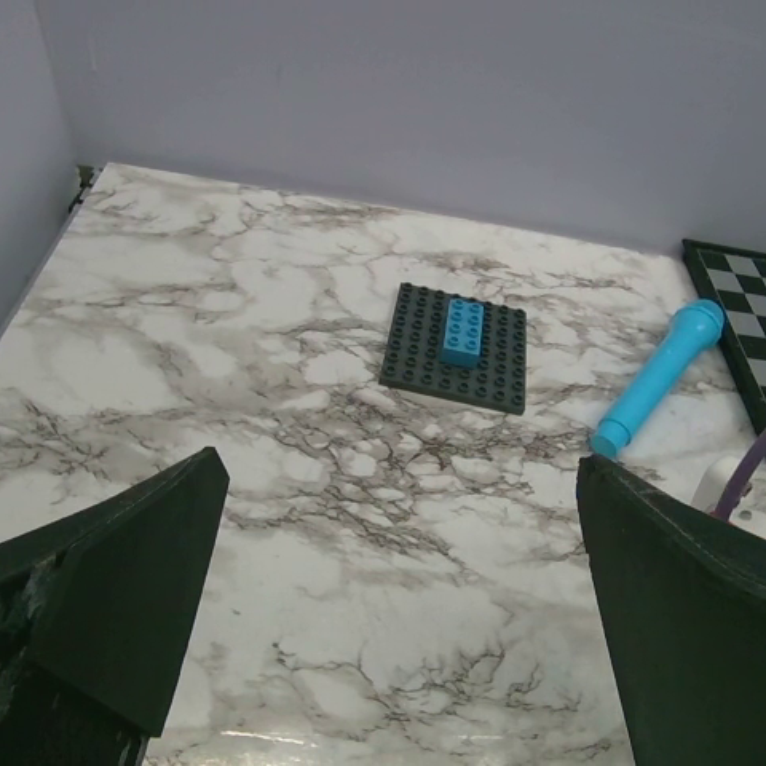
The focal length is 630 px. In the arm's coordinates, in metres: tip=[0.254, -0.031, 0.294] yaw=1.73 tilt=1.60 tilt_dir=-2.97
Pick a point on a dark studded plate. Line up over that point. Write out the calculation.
Dark studded plate: pixel (417, 340)
Where the gripper would land: (314, 744)
Error right in the picture ≈ 0.053 m
Error up in the picture ≈ 0.325 m
Picture right, in the arm's axes = (cos(yaw), sin(yaw)) = (cos(1.73), sin(1.73)) = (-0.159, 0.987)
Picture up, in the arm's axes = (-sin(yaw), cos(yaw)) = (-0.987, -0.159)
Move = error right × picture right + error up × picture up = 0.053 × (-0.159, 0.987) + 0.325 × (-0.987, -0.159) = (-0.329, 0.001) m
Goal = tip + move = (0.254, -0.031) + (-0.329, 0.001) = (-0.075, -0.030) m
Distance to move = √((-0.329)² + 0.001²) = 0.329 m
Lined up to begin with (within 0.02 m)? 0.329 ≥ 0.02, so no
